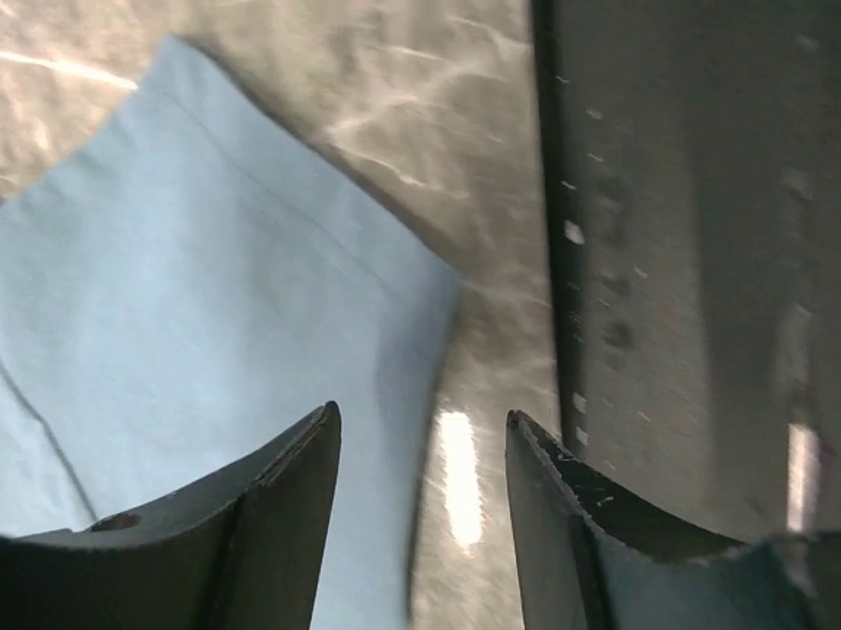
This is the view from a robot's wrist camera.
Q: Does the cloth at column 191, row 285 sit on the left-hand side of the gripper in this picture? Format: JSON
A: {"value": true}
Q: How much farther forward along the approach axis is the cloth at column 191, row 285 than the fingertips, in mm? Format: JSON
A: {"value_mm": 62}
